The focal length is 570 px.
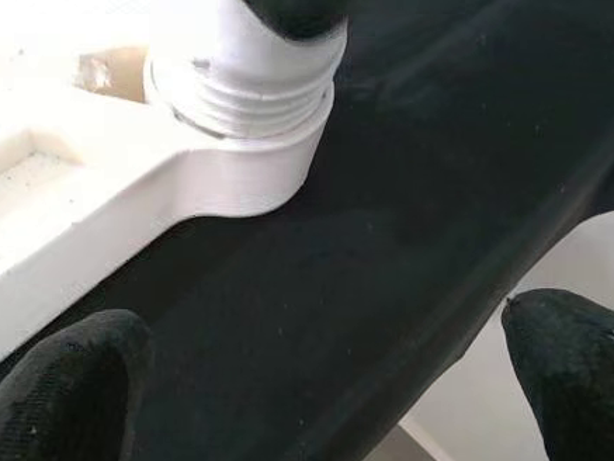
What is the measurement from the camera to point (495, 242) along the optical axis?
284mm

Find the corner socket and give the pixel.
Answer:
(245, 93)

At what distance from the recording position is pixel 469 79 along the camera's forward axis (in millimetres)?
348

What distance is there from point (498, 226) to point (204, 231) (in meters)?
0.145

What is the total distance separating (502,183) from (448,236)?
0.168 ft

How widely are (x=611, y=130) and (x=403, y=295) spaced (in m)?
0.189

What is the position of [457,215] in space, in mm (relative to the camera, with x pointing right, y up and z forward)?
(75, 7, 289)

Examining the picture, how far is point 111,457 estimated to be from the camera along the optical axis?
0.080 meters

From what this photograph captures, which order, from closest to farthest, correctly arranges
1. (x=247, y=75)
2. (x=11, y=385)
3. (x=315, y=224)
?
1. (x=11, y=385)
2. (x=247, y=75)
3. (x=315, y=224)

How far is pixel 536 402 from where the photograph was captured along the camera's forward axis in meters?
0.088

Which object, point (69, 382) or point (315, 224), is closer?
point (69, 382)

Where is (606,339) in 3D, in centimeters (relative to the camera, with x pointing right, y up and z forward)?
(4.0, -1.5, 7.8)

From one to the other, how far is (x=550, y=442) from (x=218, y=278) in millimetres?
173

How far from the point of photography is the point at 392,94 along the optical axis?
0.329 m

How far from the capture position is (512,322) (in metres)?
0.098

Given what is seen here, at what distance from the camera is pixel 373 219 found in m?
0.276

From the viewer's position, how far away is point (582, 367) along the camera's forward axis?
0.254 feet

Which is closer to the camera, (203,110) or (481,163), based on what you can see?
(203,110)
